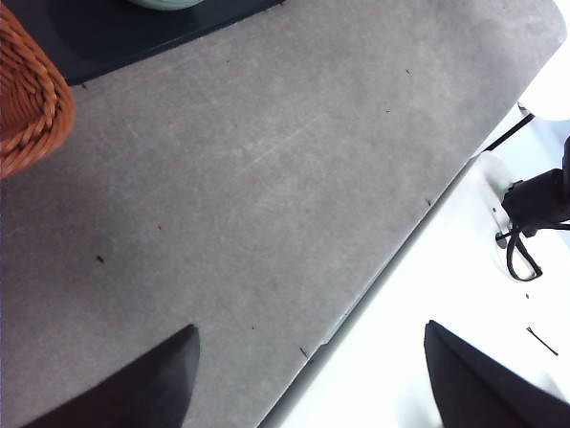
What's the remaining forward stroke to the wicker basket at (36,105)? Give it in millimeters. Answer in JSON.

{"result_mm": 133}

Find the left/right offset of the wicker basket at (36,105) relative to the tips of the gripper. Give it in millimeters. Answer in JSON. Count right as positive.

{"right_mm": -147}

